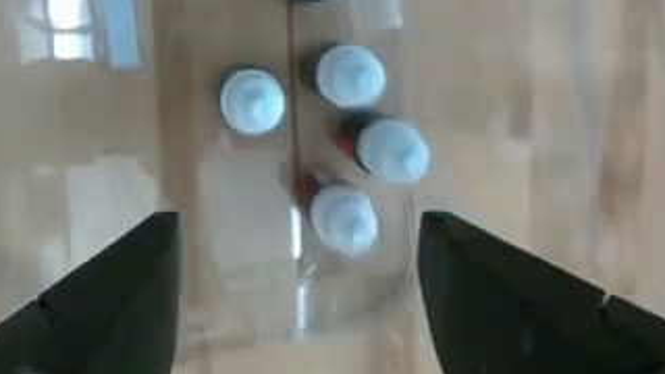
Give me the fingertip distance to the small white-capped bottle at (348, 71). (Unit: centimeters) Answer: 9.1 cm.
